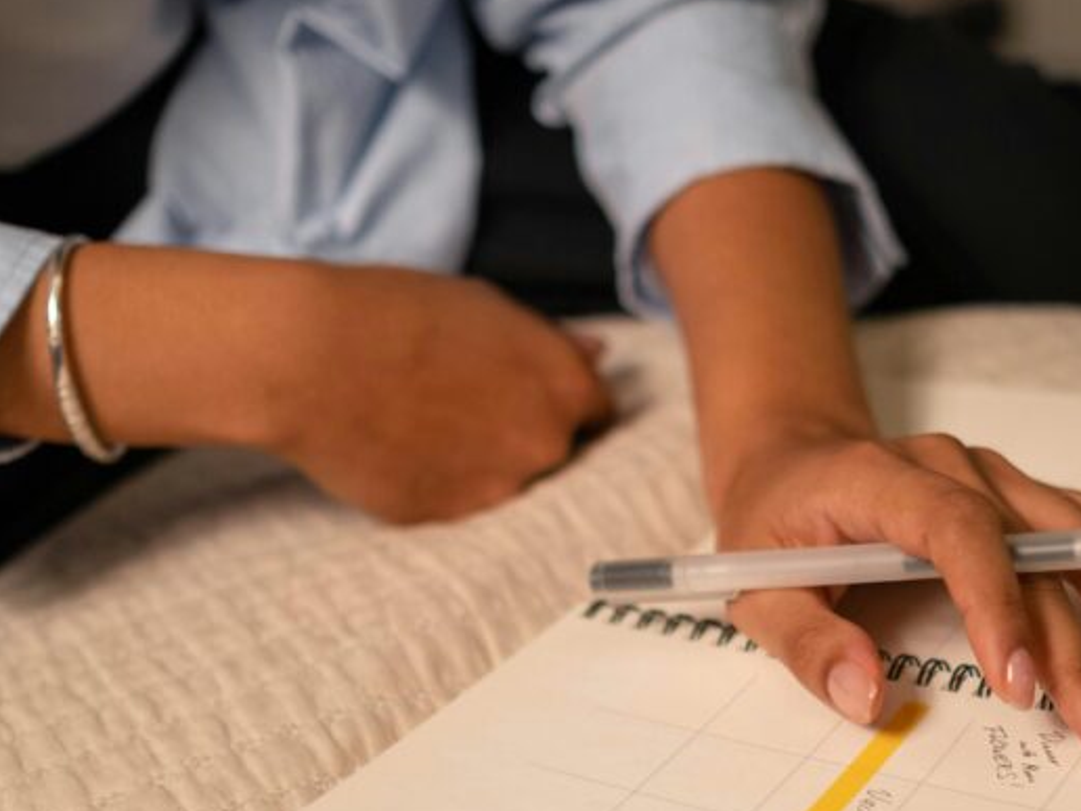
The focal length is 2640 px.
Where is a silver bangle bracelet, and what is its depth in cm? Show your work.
Pixel: (65, 363)
Opposite edges: (55, 246), (89, 455)
Size in the image = √((89 - 55)² + (455 - 246)²) = 212 px
Physical size ≈ 5.9 cm
Distance from the camera = focal length · physical size / size in the image = 2640 · 5.9 / 212 = 73.5 cm
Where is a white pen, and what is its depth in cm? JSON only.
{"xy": [836, 564], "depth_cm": 65.8}
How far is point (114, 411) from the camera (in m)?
0.753
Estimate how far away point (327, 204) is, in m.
0.888
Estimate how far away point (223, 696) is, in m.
0.695
